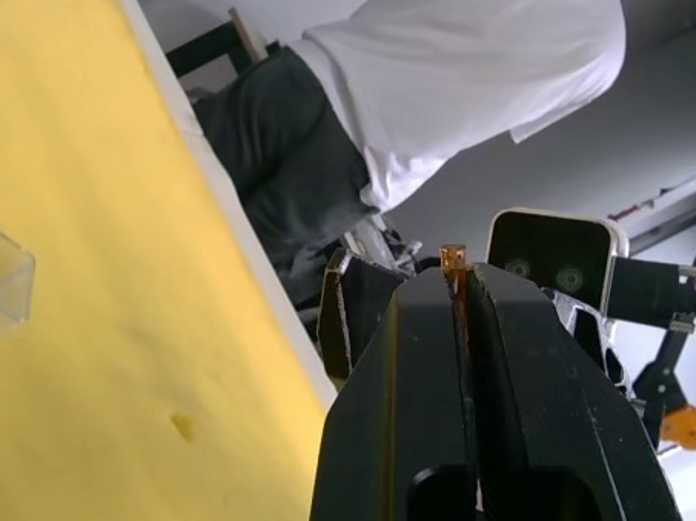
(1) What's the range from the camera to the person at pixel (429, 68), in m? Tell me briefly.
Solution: Relative to the camera, the person at pixel (429, 68) sits at a depth of 1.029 meters.
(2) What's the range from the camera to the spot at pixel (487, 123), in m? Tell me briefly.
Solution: Relative to the camera, the spot at pixel (487, 123) sits at a depth of 1.062 meters.
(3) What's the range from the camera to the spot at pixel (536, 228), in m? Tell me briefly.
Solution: Relative to the camera, the spot at pixel (536, 228) sits at a depth of 0.211 meters.
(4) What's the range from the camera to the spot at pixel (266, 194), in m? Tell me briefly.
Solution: Relative to the camera, the spot at pixel (266, 194) sits at a depth of 1.062 meters.
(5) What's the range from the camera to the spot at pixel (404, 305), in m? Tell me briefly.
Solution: Relative to the camera, the spot at pixel (404, 305) sits at a depth of 0.078 meters.
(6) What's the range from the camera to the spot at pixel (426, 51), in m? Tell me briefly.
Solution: Relative to the camera, the spot at pixel (426, 51) sits at a depth of 1.026 meters.
